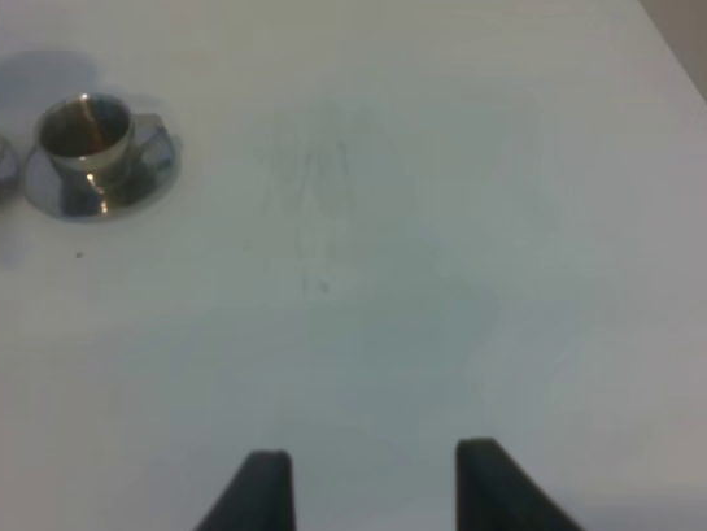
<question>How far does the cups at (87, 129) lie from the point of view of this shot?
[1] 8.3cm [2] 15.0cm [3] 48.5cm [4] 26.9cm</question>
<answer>3</answer>
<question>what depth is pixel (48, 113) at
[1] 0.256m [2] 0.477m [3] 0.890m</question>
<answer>2</answer>
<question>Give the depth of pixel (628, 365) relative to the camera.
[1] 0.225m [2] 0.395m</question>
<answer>2</answer>
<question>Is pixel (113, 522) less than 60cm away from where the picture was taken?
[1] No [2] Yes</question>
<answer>2</answer>
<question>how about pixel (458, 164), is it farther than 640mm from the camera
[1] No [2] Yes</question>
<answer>1</answer>
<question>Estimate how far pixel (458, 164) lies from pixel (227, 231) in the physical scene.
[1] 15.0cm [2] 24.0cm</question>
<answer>1</answer>
